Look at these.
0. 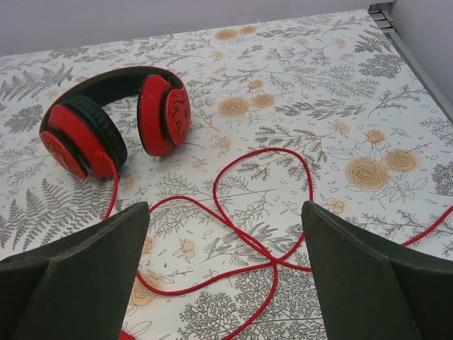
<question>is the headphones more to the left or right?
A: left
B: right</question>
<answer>A: left</answer>
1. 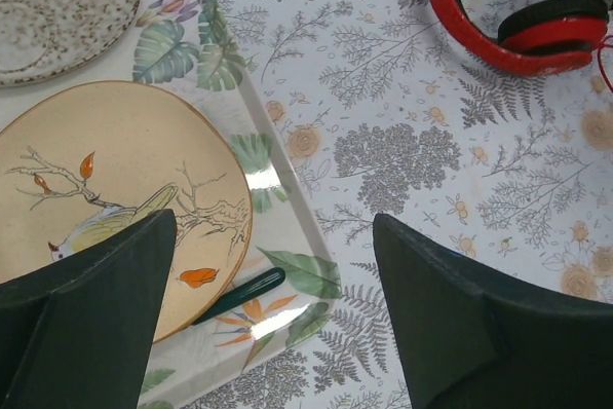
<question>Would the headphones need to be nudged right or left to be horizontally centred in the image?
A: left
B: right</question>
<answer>A: left</answer>
